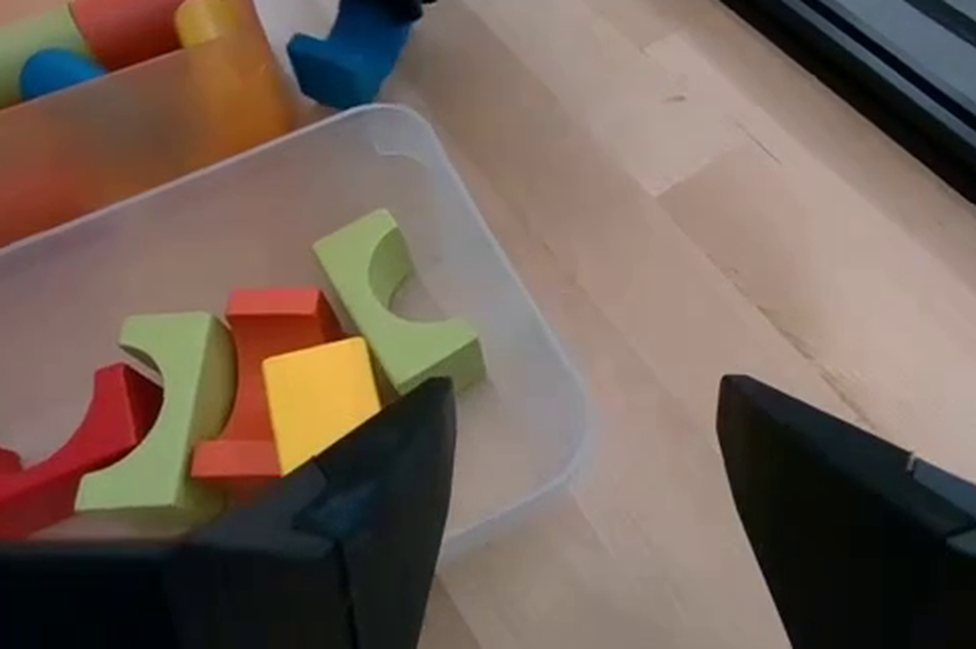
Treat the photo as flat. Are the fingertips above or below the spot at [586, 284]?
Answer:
The fingertips appear below the spot at [586, 284] in the photo.
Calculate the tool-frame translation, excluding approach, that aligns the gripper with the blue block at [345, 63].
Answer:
The gripper should go 8.5 centimetres left and 5.7 centimetres up.
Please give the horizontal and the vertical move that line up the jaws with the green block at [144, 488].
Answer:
Slide 12.1 centimetres left and 5.8 centimetres down.
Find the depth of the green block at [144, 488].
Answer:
Estimated at 18.7 centimetres.
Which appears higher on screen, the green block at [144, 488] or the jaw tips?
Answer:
The jaw tips are higher in the shot.
